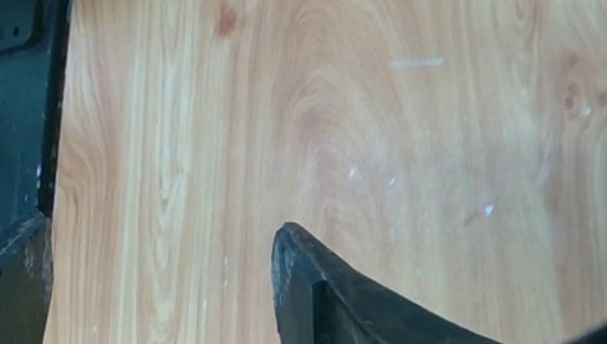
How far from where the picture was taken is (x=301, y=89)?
310 mm

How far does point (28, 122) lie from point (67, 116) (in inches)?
1.21

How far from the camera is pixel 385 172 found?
286 mm

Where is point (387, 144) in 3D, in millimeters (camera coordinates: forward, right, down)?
(289, 35, -12)

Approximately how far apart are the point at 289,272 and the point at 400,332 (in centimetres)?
3.9

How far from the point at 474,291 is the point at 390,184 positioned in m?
0.054

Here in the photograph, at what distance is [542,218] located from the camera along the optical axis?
260 millimetres

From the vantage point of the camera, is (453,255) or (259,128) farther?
(259,128)

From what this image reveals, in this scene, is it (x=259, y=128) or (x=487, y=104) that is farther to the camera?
(x=259, y=128)

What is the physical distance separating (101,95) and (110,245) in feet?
0.294

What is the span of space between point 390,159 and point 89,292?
17.6cm

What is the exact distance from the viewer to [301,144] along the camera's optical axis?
0.304m

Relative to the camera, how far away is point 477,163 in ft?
0.894

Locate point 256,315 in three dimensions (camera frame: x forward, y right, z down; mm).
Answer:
(295, -22, 66)

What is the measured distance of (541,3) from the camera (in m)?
0.276

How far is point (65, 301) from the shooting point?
1.116ft

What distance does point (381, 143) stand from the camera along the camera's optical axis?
0.951 ft

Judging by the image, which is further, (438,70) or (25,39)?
(25,39)

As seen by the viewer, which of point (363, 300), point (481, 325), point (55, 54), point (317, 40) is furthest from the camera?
point (55, 54)

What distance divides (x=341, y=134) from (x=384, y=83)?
1.15 inches

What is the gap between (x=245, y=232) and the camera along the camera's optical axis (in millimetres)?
307

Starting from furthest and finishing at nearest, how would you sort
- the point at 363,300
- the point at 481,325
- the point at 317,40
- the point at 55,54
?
the point at 55,54, the point at 317,40, the point at 481,325, the point at 363,300

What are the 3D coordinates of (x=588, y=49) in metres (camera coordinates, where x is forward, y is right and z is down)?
(0.266, 0.107, -0.047)
